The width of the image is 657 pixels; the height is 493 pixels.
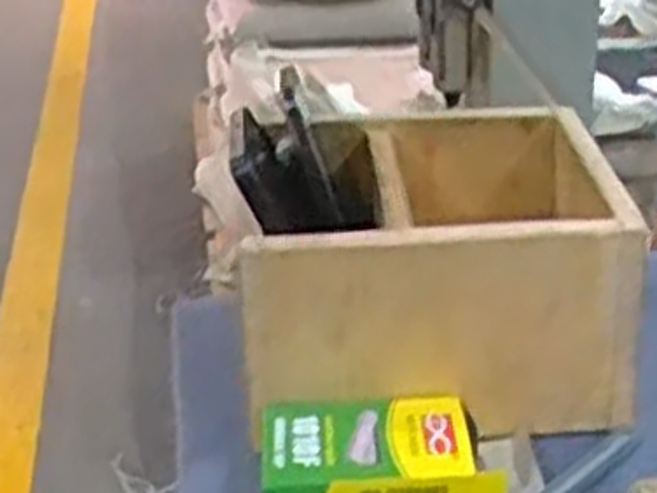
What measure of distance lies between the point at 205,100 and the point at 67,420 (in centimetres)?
87.8

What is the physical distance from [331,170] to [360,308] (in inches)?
7.09

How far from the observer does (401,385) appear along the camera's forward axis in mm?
701

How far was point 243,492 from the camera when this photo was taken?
69.6cm

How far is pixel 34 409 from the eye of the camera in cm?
206.1

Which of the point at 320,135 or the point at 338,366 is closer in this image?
the point at 338,366

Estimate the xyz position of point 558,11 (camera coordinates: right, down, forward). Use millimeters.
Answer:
(258, -265, 1417)

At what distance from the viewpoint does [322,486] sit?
639 millimetres

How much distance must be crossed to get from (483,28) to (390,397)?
2.285 feet

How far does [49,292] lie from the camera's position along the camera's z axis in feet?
7.900

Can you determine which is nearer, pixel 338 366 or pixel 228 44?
pixel 338 366

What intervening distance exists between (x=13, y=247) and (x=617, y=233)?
207.7cm

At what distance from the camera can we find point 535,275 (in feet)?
2.243

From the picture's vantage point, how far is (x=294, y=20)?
248.0cm

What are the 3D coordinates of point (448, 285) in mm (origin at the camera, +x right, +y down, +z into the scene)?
(64, 21, 681)

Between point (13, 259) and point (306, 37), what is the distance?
719 millimetres

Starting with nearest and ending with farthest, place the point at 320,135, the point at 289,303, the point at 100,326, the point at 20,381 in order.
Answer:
the point at 289,303 → the point at 320,135 → the point at 20,381 → the point at 100,326

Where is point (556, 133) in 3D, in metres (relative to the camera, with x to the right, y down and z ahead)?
(0.146, -0.072, 0.807)

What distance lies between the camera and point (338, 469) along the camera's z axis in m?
0.652

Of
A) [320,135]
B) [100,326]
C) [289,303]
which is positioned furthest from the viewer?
[100,326]

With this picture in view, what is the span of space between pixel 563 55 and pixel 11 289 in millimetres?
1349

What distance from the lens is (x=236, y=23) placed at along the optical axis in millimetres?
2509

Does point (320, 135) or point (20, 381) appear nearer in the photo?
point (320, 135)
